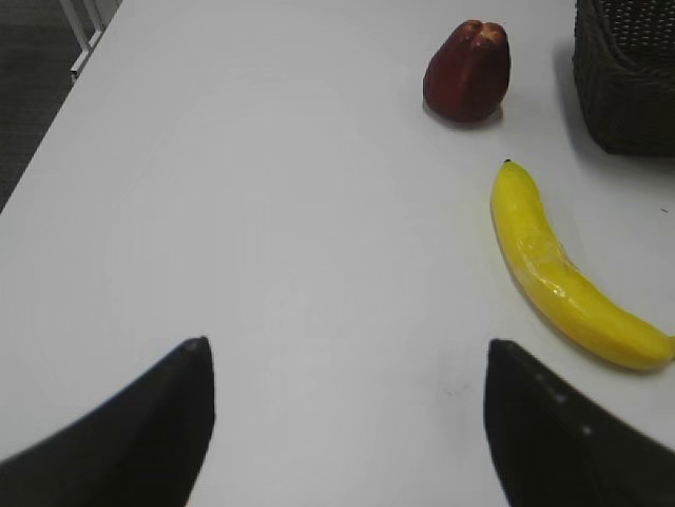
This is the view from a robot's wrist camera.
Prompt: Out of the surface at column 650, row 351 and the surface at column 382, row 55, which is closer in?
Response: The surface at column 650, row 351.

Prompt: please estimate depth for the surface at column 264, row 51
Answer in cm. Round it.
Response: 57cm.

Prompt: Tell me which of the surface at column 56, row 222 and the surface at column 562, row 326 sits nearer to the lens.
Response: The surface at column 562, row 326.

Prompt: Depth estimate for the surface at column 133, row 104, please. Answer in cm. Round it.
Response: 52cm.

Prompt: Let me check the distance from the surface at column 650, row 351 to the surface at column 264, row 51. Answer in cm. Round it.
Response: 46cm.

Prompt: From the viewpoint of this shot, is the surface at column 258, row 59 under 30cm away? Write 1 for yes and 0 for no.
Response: 0

